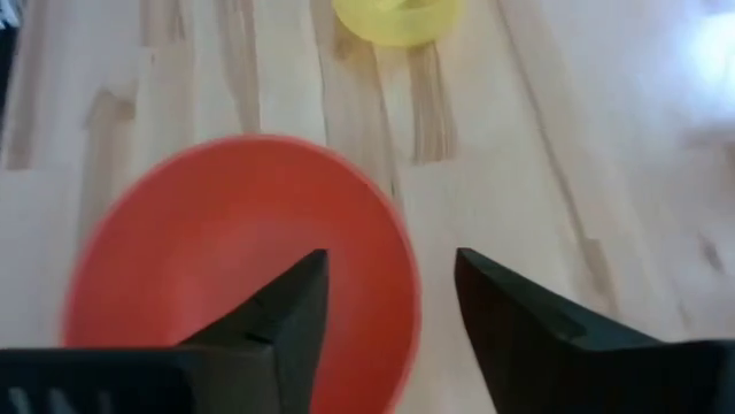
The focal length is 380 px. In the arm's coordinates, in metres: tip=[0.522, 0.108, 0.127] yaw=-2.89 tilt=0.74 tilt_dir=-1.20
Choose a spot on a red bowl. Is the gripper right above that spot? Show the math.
Red bowl: pixel (218, 265)
Going straight down, the gripper lands at: (403, 296)
Error right in the picture ≈ -0.103 m
Error up in the picture ≈ 0.024 m
Picture right, in the arm's axes = (cos(yaw), sin(yaw)) = (cos(-2.89), sin(-2.89)) = (-0.969, -0.249)
Picture up, in the arm's axes = (-sin(yaw), cos(yaw)) = (0.249, -0.969)
Move = error right * picture right + error up * picture up = -0.103 * (-0.969, -0.249) + 0.024 * (0.249, -0.969) = (0.106, 0.002) m
Target = tip + move = (0.522, 0.108) + (0.106, 0.002) = (0.628, 0.110) m
Length of the move = sqrt(0.106^2 + 0.002^2) = 0.106 m
Lined up (within 0.02 m)? 0.106 >= 0.02, so no
